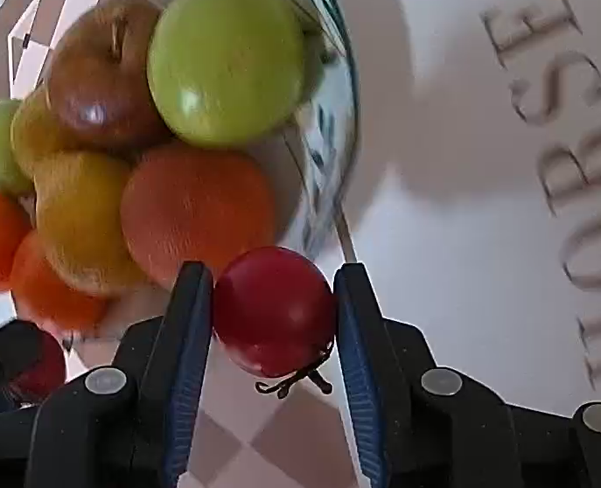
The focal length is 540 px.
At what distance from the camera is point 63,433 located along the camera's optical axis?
0.074m

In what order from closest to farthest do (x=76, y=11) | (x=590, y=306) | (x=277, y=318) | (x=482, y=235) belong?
(x=277, y=318), (x=590, y=306), (x=482, y=235), (x=76, y=11)

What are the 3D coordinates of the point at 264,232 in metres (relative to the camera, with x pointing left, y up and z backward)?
(0.012, 0.004, -0.182)

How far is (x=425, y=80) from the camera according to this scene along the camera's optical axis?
0.169m

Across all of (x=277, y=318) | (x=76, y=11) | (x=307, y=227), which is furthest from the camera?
(x=76, y=11)

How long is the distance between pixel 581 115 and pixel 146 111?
0.493 feet

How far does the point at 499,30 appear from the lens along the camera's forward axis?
151mm

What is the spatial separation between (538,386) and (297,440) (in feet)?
0.355

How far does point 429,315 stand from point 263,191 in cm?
7.0

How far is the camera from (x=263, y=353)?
0.126 m

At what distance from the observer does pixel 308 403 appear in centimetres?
21.8

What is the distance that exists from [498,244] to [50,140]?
0.195 meters

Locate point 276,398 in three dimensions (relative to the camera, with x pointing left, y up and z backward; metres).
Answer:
(0.010, -0.068, -0.229)

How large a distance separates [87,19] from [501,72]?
6.20 inches

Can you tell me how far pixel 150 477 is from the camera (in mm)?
75

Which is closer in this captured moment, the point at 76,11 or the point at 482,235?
the point at 482,235

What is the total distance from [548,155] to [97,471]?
14.1 centimetres

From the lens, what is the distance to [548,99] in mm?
144

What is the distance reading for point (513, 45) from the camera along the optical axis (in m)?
0.149

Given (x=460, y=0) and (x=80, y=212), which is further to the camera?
(x=80, y=212)

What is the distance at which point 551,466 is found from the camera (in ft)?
0.246

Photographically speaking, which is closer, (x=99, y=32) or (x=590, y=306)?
(x=590, y=306)

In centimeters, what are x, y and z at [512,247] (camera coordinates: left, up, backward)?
(-6.5, -0.3, -15.8)
